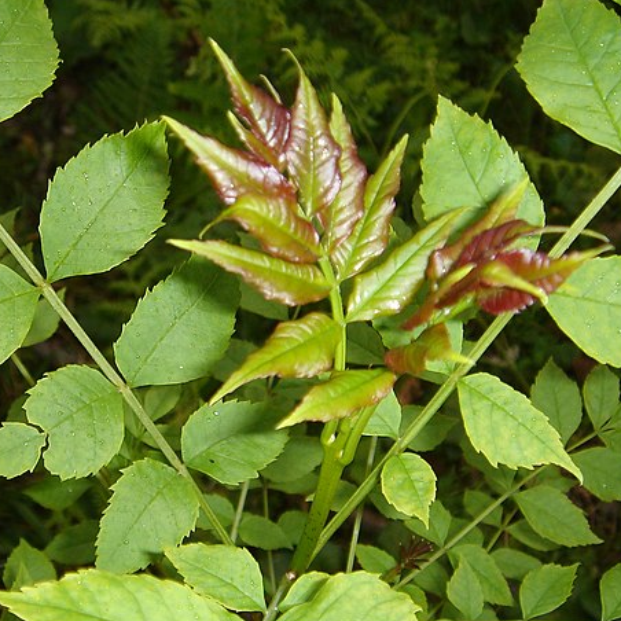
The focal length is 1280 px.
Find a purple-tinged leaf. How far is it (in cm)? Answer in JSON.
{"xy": [264, 271], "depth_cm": 30.2}
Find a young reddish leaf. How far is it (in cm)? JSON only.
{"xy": [348, 183], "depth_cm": 30.9}
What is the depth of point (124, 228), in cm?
36.4
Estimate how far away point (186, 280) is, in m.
0.375
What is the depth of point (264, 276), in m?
0.302
